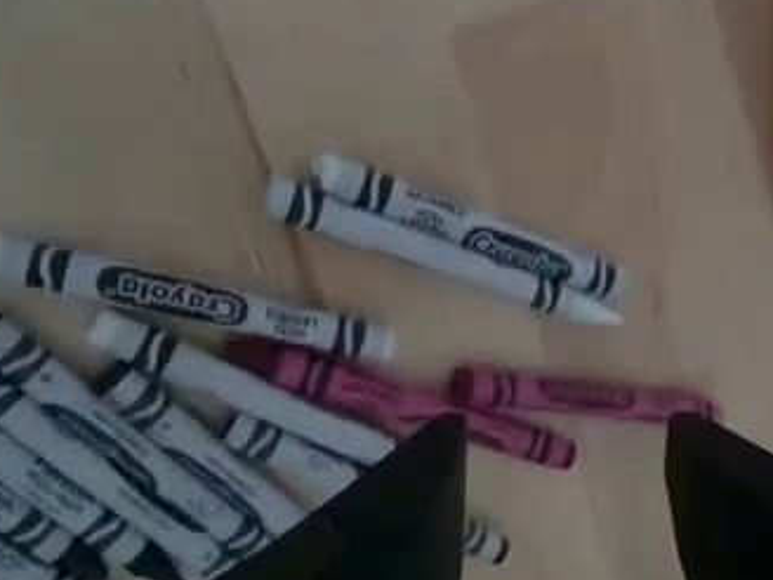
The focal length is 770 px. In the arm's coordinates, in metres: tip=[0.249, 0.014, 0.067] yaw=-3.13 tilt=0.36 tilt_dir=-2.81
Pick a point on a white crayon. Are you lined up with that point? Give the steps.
White crayon: pixel (364, 187)
Going straight down, the gripper lands at: (433, 302)
Offset right in the picture ≈ -0.016 m
Offset up in the picture ≈ 0.028 m
Picture right, in the arm's axes = (cos(yaw), sin(yaw)) = (cos(-3.13), sin(-3.13)) = (-1.000, -0.012)
Picture up, in the arm's axes = (-sin(yaw), cos(yaw)) = (0.012, -1.000)
Move = offset right · picture right + offset up · picture up = -0.016 · (-1.000, -0.012) + 0.028 · (0.012, -1.000) = (0.016, -0.028) m
Goal = tip + move = (0.249, 0.014) + (0.016, -0.028) = (0.265, -0.014) m
Length of the move = √(0.016² + (-0.028)²) = 0.032 m
Lined up (within 0.02 m)? 0.032 ≥ 0.02, so no
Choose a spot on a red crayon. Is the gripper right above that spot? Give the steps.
Red crayon: pixel (484, 387)
Going straight down, the gripper lands at: (433, 302)
Offset right in the picture ≈ 0.012 m
Offset up in the picture ≈ -0.021 m
Picture right, in the arm's axes = (cos(yaw), sin(yaw)) = (cos(-3.13), sin(-3.13)) = (-1.000, -0.012)
Picture up, in the arm's axes = (-sin(yaw), cos(yaw)) = (0.012, -1.000)
Move = offset right · picture right + offset up · picture up = 0.012 · (-1.000, -0.012) + (-0.021) · (0.012, -1.000) = (-0.012, 0.021) m
Goal = tip + move = (0.249, 0.014) + (-0.012, 0.021) = (0.237, 0.035) m
Length of the move = √((-0.012)² + 0.021²) = 0.024 m
Lined up (within 0.02 m)? 0.024 ≥ 0.02, so no
